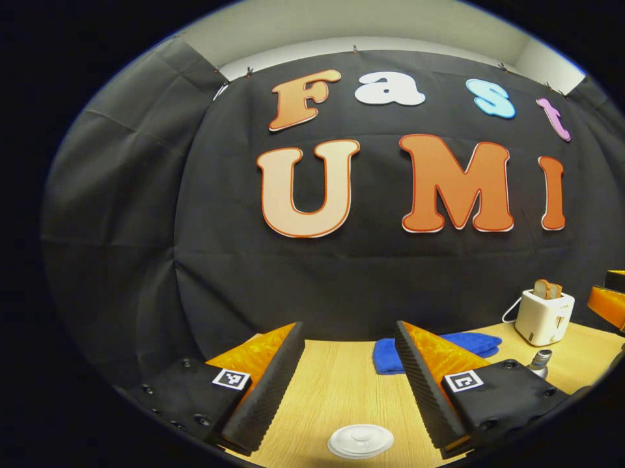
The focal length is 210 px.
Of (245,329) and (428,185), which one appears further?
(245,329)

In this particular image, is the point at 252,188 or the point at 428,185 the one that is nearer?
the point at 428,185

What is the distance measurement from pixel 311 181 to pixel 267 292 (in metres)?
0.408

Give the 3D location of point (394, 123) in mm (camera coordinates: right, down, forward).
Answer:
(234, -392, 524)

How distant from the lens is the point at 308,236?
0.594 meters

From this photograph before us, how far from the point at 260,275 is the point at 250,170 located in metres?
0.377

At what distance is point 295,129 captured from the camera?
1.984ft

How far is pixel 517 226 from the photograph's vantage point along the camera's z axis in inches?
15.37

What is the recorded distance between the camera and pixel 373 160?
0.545 m

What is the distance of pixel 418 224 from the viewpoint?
507mm

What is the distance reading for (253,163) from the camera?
630mm

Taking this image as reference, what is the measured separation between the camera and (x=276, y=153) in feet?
2.009

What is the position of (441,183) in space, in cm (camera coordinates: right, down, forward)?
(34.5, -16.3, 47.7)

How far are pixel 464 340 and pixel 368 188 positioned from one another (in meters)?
0.582

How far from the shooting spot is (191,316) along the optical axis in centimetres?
63.5

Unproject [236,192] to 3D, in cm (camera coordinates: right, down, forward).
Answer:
(-25.0, -15.3, 63.7)

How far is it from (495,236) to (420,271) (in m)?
0.258

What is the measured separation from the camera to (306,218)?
597 mm

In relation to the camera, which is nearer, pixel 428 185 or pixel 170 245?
pixel 428 185

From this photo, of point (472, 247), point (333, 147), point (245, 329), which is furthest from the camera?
point (245, 329)

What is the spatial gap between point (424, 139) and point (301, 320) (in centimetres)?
73.3

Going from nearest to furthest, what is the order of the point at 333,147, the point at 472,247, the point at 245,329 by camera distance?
the point at 472,247 → the point at 333,147 → the point at 245,329

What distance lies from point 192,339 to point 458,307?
37.66 inches
